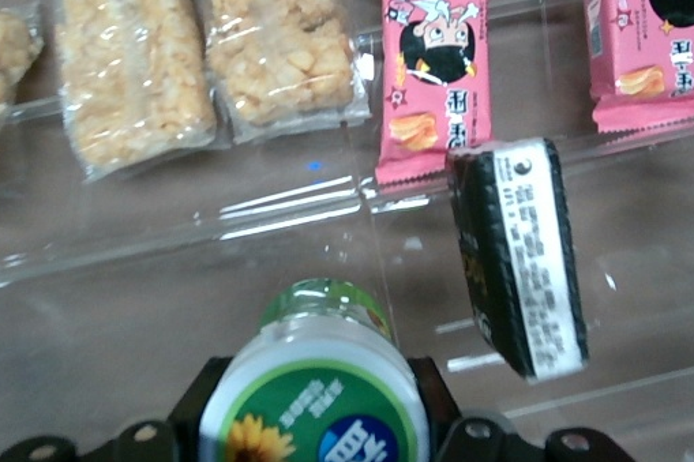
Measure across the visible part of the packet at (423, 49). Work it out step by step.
Physical size ≈ 4.6 cm
Edge pixels: (385, 51), (487, 48)
Size in pixels = √((487 − 385)² + (51 − 48)²) = 102 px
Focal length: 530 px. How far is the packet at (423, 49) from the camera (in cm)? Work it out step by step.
Depth = focal length × physical size ÷ size in pixels = 530 × 4.6 ÷ 102 = 23.9 cm
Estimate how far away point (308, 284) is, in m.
0.19
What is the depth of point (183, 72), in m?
0.24
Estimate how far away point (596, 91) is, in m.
0.26
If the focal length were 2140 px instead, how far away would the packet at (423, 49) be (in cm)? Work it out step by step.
Depth = focal length × physical size ÷ size in pixels = 2140 × 4.6 ÷ 102 = 96.5 cm
